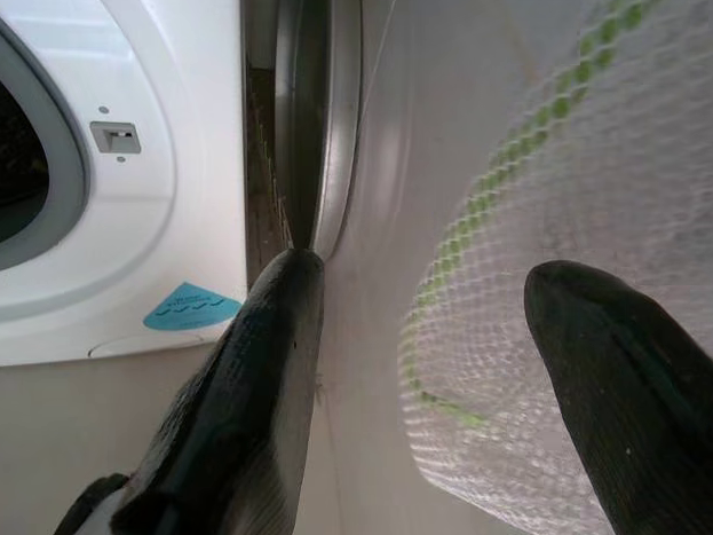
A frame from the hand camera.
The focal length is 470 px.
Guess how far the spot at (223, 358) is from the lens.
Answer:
2.4 in, roughly.
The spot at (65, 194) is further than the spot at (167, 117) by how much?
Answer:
Looks like 1.9 in.
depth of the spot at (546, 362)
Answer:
3.8 in or so.
